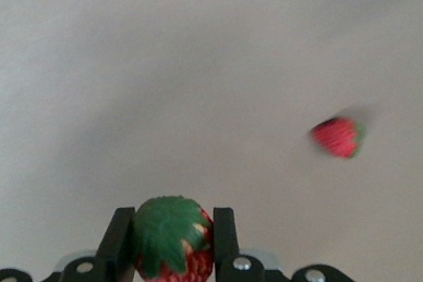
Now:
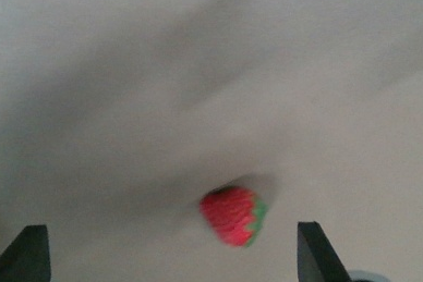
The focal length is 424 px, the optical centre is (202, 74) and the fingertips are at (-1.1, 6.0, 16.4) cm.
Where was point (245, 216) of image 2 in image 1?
[348, 136]
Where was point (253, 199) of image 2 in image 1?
[353, 125]
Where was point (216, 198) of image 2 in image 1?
[325, 126]
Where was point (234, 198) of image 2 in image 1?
[338, 125]
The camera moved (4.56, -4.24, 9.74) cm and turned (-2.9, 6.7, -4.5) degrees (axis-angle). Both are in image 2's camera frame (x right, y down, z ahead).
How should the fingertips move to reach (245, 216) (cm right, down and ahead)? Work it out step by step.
Same point in image 1: (348, 136)
Lens distortion: small
With the camera's turn undone = (348, 136) rotated by (2.9, -6.7, 4.5) degrees = (290, 122)
Parallax in y = 122 - 216 = -94 px
Pixels from centre = 122 - 74 = 48 px
Depth = (focal length * move down - pixels from centre * move ahead) / parallax = (424 * (-4.24) - 48 * 9.74) / (-94) = (-1797.76 - 467.52) / (-94) = -2265.28 / (-94) = 24.1 cm
Right of the camera = (x - centre x) * depth / focal length = (245 - 202) * 24.1 / 424 = 2.4 cm
Down from the camera = (y - centre y) * depth / focal length = (216 - 74) * 24.1 / 424 = 8.1 cm
Offset = (right, down, depth) - fingertips = (2.4, 8.1, 24.1) - (-1.1, 6.0, 16.4) = (3.5, 2.1, 7.7) cm
Is that point where the fingertips would close? no
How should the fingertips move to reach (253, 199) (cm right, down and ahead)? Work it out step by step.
Same point in image 1: (353, 125)
Lens distortion: small
With the camera's turn undone = (353, 125) rotated by (2.9, -6.7, 4.5) degrees = (295, 111)
Parallax in y = 111 - 199 = -88 px
Pixels from centre = 111 - 74 = 37 px
Depth = (focal length * move down - pixels from centre * move ahead) / parallax = (424 * (-4.24) - 37 * 9.74) / (-88) = (-1797.76 - 360.38) / (-88) = -2158.14 / (-88) = 24.5 cm
Right of the camera = (x - centre x) * depth / focal length = (253 - 202) * 24.5 / 424 = 2.9 cm
Down from the camera = (y - centre y) * depth / focal length = (199 - 74) * 24.5 / 424 = 7.2 cm
Offset = (right, down, depth) - fingertips = (2.9, 7.2, 24.5) - (-1.1, 6.0, 16.4) = (4.0, 1.2, 8.1) cm
Is that point where the fingertips would close? no
